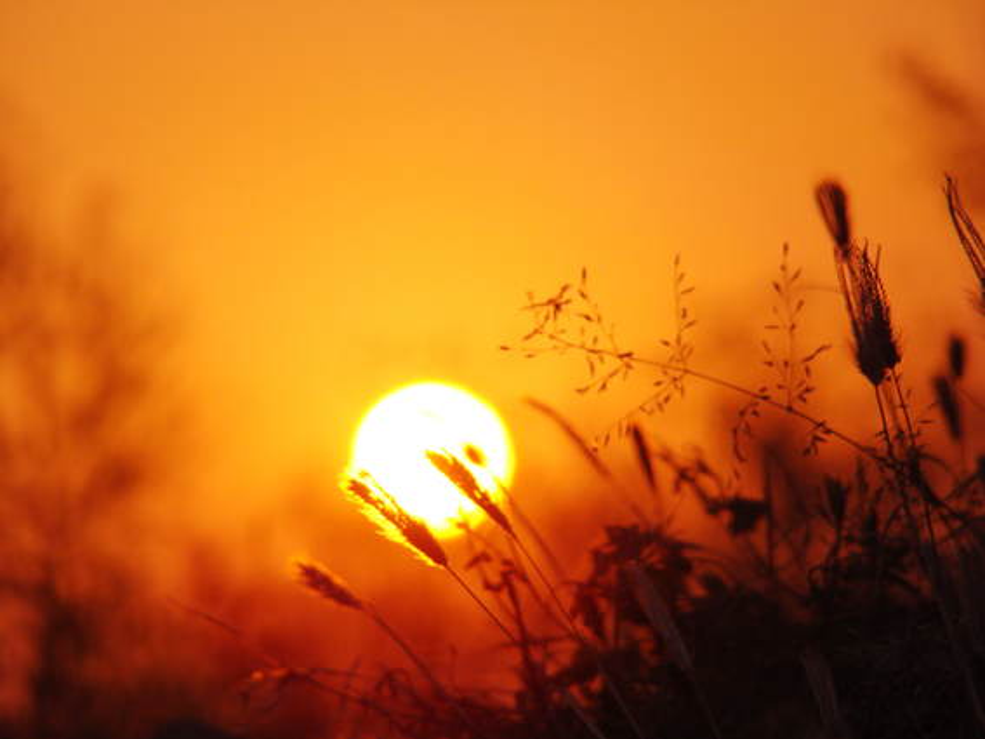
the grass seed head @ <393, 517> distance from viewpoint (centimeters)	49
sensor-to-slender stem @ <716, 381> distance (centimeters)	55
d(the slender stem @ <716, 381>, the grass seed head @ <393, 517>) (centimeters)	15
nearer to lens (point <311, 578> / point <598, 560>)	point <311, 578>
